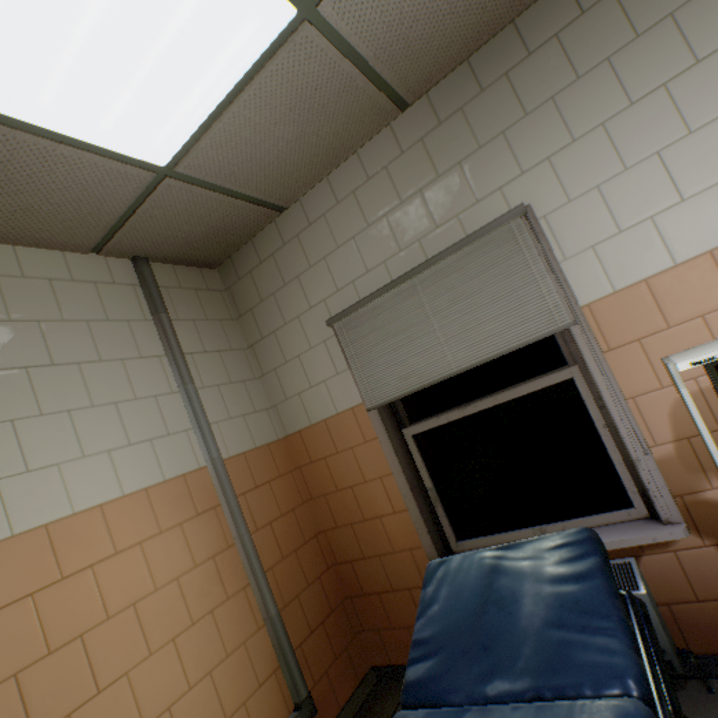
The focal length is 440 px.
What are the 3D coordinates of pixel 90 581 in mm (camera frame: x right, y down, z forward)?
(-1232, 1016, 1885)

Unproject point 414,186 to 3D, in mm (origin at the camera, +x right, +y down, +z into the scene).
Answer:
(313, -1004, 2661)

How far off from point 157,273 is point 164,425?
1.11 meters

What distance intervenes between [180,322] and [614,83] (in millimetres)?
2716

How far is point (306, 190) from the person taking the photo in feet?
9.73

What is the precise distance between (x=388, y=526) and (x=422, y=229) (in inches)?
75.1

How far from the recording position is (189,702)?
2004 millimetres

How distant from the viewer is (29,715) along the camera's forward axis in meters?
1.54

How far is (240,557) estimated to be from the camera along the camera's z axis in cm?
257

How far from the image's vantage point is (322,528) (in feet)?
10.4

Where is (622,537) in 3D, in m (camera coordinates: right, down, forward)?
(1.28, 0.88, 2.20)

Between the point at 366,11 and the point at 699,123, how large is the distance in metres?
1.49

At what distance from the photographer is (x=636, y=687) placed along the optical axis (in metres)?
1.18

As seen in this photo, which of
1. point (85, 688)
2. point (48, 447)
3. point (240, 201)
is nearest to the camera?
point (85, 688)

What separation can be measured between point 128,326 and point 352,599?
241 centimetres

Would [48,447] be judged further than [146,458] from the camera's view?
No

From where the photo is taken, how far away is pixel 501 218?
2.34m

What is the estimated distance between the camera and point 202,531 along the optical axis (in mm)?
2440

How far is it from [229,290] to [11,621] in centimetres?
244

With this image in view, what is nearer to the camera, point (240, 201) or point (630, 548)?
point (630, 548)

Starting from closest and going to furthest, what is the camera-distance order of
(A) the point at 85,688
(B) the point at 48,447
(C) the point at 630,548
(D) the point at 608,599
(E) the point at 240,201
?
(D) the point at 608,599
(A) the point at 85,688
(B) the point at 48,447
(C) the point at 630,548
(E) the point at 240,201

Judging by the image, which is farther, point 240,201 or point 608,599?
point 240,201

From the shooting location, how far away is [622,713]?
109 centimetres
